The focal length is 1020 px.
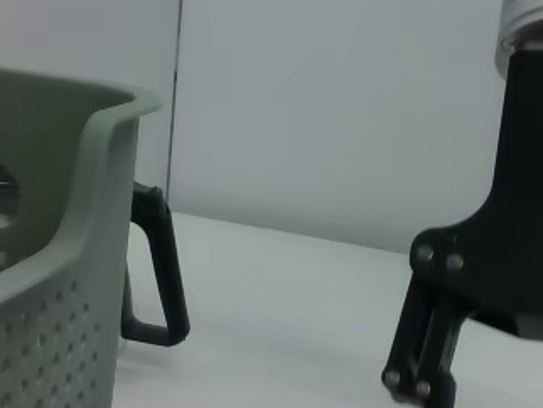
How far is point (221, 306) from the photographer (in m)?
0.73

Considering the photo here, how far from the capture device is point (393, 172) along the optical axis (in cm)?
95.0

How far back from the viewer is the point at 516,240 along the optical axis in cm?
34.7

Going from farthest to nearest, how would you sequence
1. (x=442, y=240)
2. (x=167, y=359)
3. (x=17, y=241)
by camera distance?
(x=167, y=359), (x=17, y=241), (x=442, y=240)

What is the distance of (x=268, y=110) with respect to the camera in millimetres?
969

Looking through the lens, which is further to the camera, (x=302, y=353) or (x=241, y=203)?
(x=241, y=203)

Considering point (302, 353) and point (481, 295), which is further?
point (302, 353)

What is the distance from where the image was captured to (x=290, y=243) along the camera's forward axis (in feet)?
2.94

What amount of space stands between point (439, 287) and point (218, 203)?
0.66m

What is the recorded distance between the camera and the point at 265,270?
2.674ft

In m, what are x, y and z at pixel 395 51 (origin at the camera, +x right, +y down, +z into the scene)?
(0.112, -0.138, 0.929)

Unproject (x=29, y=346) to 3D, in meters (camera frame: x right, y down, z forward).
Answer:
(-0.068, 0.040, 0.289)

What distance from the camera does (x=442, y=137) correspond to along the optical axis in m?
0.93

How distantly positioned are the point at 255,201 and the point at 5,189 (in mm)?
461

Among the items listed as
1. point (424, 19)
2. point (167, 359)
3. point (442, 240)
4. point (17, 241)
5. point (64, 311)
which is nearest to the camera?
point (64, 311)

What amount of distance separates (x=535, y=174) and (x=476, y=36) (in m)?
0.58

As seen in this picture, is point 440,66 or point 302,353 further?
point 440,66

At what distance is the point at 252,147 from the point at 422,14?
0.20 m

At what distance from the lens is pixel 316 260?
0.85 meters

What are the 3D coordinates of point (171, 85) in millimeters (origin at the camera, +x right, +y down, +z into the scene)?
(-96, -115, 983)

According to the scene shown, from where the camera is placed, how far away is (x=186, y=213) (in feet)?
3.32

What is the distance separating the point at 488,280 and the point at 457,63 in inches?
23.52

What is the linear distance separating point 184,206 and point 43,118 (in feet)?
2.05
